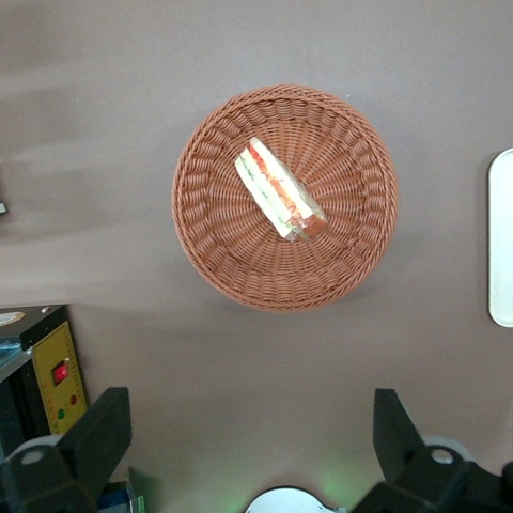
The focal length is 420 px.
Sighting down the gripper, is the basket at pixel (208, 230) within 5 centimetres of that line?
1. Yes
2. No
2.
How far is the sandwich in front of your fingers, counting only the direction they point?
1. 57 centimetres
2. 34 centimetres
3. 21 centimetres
2.
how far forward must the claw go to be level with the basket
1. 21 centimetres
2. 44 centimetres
2.
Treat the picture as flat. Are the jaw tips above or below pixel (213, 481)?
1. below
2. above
2.
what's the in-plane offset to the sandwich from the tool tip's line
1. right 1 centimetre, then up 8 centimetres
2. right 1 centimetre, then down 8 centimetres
1.
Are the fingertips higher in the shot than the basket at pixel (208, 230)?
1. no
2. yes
1.
